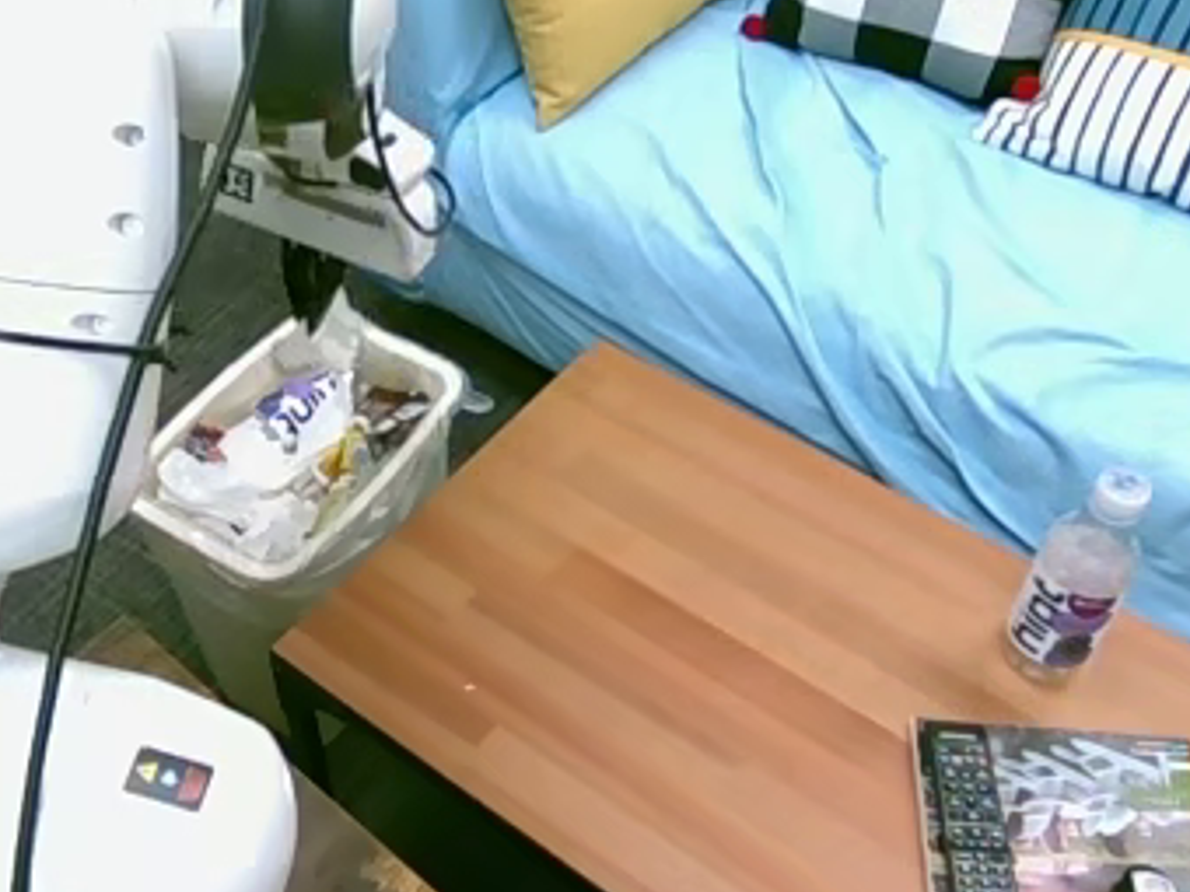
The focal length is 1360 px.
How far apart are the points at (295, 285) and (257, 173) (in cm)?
10.4
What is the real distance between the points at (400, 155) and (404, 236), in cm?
6.1
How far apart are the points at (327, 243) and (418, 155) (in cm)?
10.9
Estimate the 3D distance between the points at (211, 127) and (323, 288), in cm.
24.2
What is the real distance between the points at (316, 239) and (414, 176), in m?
0.11
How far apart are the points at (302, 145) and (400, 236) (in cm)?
15.2
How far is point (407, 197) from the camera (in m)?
1.05
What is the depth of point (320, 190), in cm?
106.4
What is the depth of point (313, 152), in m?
0.93
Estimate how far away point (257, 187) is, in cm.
110.2
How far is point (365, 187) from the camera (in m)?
1.03
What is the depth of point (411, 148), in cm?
105.5
